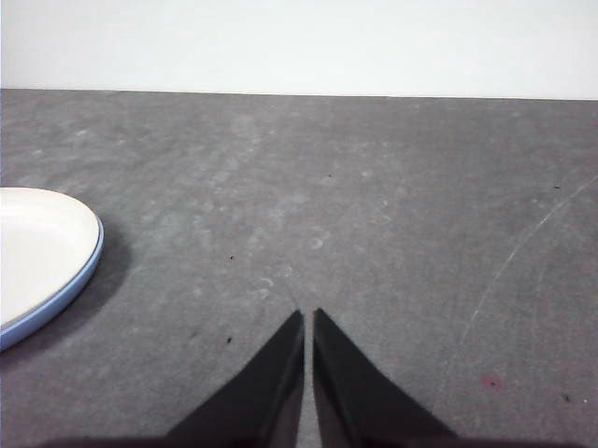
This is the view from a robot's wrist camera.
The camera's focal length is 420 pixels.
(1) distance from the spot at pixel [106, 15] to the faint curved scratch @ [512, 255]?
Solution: 711 mm
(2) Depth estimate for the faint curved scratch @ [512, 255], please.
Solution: 335 mm
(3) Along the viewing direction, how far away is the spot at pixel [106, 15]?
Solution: 694 mm
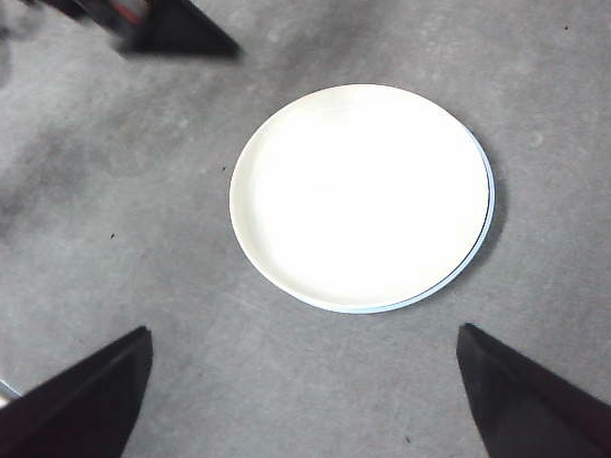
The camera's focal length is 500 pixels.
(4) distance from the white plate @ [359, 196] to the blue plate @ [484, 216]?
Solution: 102 mm
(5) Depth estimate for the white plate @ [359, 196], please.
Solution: 423 mm
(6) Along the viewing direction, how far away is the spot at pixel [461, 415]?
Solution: 336 mm
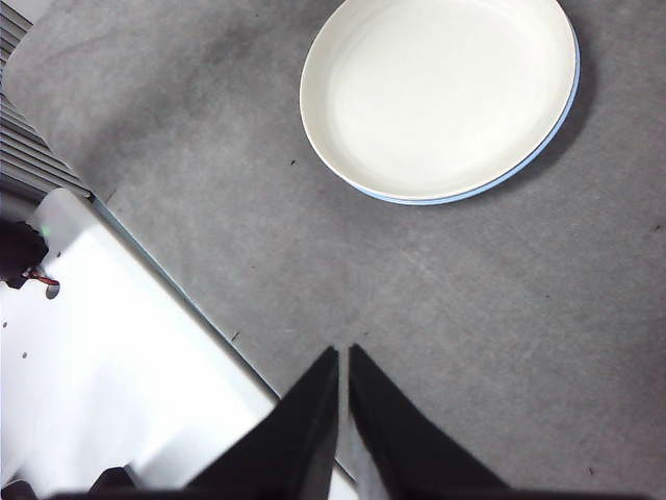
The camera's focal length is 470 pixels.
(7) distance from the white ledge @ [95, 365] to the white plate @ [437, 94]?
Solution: 381 mm
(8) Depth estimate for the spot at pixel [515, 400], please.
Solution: 298 mm
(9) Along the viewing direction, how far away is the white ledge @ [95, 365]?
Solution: 428 mm
